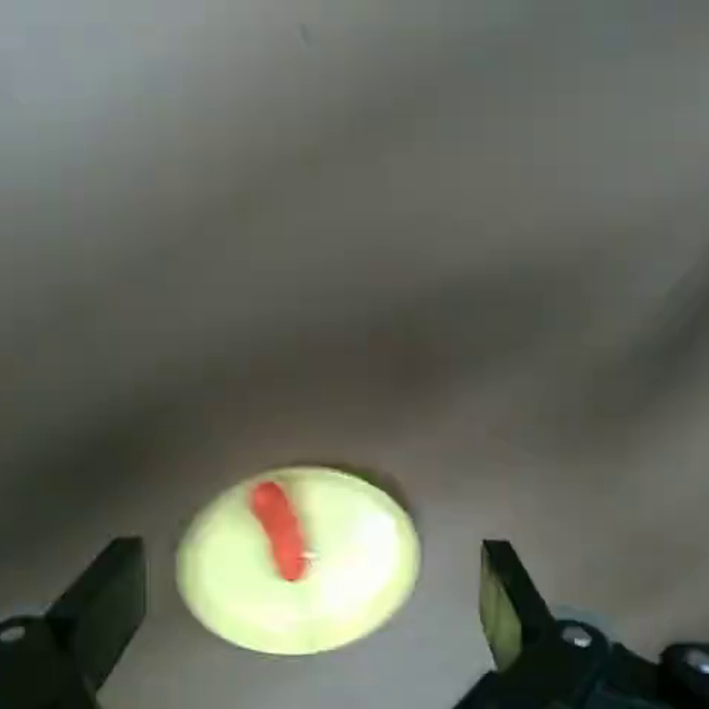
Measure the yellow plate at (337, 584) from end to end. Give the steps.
Actual span ≈ 19.1 cm
Opposite edges: (177, 560), (418, 560)
Span in the image = 418 - 177 = 241 px
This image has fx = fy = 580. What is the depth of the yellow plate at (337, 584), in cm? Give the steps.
Distance from the camera = focal length · actual span / span in the image = 580 · 19.1 / 241 = 46.0 cm
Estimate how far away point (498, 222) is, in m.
0.378
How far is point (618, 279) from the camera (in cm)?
40.4
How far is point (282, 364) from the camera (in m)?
0.396
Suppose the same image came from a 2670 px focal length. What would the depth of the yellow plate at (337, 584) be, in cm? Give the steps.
Distance from the camera = focal length · actual span / span in the image = 2670 · 19.1 / 241 = 211.6 cm
